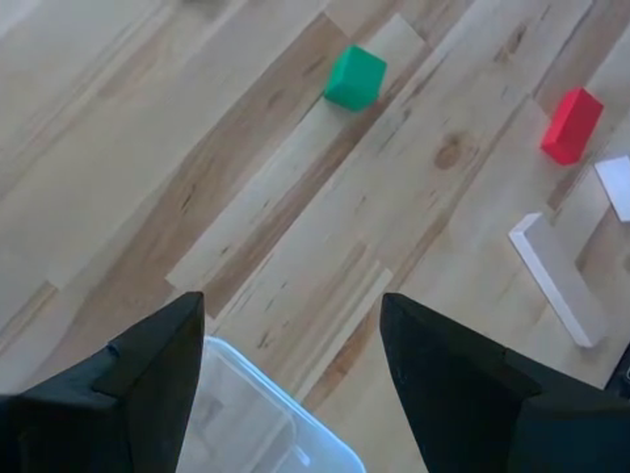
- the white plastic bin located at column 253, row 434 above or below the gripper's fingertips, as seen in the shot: below
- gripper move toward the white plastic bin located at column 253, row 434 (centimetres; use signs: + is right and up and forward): -1.6, -17.4, 13.7
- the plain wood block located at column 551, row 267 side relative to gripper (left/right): right
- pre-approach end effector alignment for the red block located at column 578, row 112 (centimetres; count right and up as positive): 26.4, 3.5
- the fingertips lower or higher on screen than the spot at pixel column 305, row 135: lower
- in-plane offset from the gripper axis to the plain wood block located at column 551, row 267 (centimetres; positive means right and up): 23.3, -8.6
